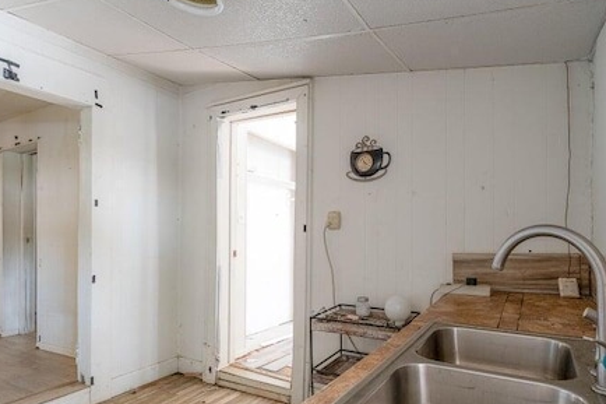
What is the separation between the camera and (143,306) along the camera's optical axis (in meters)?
3.04

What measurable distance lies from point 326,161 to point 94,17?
5.23 ft

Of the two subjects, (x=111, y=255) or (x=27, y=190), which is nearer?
(x=111, y=255)

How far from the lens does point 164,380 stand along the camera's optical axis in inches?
120

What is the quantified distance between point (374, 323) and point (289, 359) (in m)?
1.50

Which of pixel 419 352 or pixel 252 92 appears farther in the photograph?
pixel 252 92

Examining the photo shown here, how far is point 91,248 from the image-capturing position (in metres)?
2.74

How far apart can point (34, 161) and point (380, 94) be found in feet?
13.8

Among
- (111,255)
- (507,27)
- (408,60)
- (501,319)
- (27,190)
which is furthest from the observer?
(27,190)

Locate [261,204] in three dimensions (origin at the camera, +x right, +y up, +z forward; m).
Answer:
(-0.44, -0.05, 4.23)

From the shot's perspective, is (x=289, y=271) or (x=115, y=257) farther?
(x=289, y=271)

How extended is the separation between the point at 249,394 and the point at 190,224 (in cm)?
152

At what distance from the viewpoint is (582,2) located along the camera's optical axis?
1.62 m

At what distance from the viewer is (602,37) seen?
1744 millimetres

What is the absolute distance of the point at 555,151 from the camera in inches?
82.0

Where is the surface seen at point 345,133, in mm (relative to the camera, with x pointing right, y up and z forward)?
(329, 492, 2714)

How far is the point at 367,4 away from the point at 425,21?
333 millimetres

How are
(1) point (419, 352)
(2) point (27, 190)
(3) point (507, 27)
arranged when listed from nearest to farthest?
(1) point (419, 352) < (3) point (507, 27) < (2) point (27, 190)

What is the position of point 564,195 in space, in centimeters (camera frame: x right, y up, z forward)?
(157, 4, 203)

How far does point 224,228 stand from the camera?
125 inches

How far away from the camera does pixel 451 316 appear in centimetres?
146

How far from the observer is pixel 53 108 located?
396cm

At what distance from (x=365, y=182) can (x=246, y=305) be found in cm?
186
